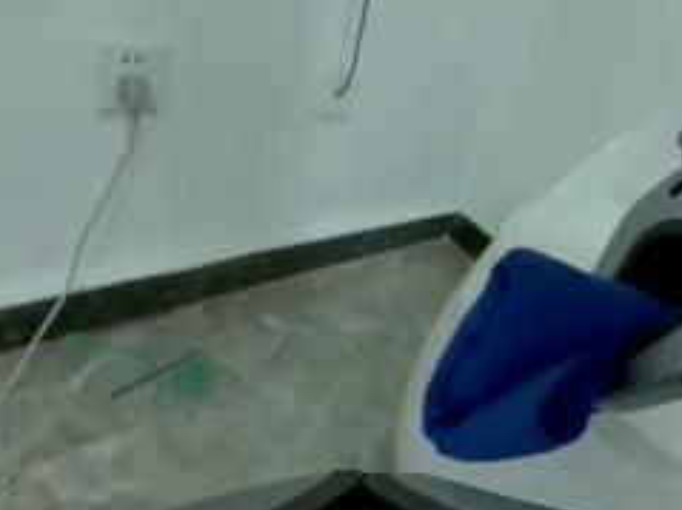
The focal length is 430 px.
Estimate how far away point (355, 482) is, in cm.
9.7
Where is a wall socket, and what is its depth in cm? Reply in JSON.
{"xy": [121, 64], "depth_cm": 45.5}
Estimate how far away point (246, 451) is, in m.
0.584
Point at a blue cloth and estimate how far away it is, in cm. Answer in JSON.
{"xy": [520, 377], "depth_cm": 18.1}
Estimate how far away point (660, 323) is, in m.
0.160
